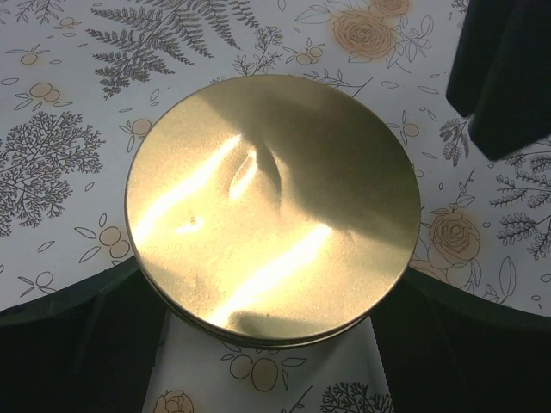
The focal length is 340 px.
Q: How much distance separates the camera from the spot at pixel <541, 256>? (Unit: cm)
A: 17.0
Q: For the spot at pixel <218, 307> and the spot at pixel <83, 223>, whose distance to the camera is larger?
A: spot at pixel <83, 223>
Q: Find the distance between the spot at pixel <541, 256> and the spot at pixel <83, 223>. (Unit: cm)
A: 22.6
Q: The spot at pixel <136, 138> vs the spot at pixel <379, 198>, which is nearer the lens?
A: spot at pixel <379, 198>
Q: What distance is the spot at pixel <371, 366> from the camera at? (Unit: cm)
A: 14.3
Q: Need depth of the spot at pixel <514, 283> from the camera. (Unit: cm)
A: 16.3
